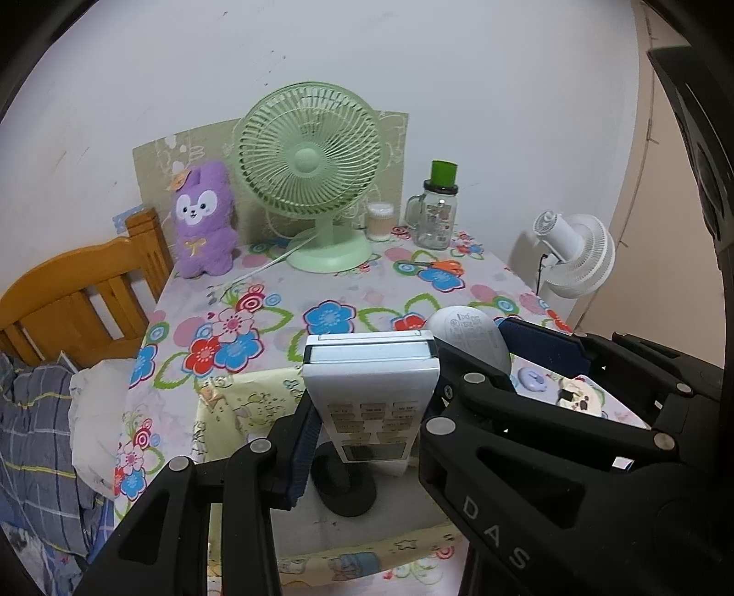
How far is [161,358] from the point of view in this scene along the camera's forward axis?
32.9 cm

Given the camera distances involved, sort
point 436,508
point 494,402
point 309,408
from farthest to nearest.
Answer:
point 436,508 > point 309,408 > point 494,402

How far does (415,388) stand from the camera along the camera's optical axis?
9.4cm

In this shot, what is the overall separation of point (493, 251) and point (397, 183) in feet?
1.376

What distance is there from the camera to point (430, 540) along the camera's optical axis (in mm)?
124

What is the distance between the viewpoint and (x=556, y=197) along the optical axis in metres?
0.746

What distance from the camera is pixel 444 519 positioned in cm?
20.3

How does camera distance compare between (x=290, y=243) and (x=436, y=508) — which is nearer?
(x=436, y=508)

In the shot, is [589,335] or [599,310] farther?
[599,310]

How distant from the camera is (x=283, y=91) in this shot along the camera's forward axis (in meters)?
0.263

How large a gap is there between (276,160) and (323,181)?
73 millimetres

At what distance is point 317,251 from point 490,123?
0.550m

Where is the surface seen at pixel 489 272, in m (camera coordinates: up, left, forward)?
(0.098, -0.240, 0.527)

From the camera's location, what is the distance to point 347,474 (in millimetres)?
202

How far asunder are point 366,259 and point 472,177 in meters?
0.396

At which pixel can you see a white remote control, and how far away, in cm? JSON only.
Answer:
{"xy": [372, 381], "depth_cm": 9.1}

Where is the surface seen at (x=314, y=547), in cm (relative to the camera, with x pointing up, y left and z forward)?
(-19.3, 4.8, 18.0)

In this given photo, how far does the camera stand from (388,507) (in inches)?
8.41
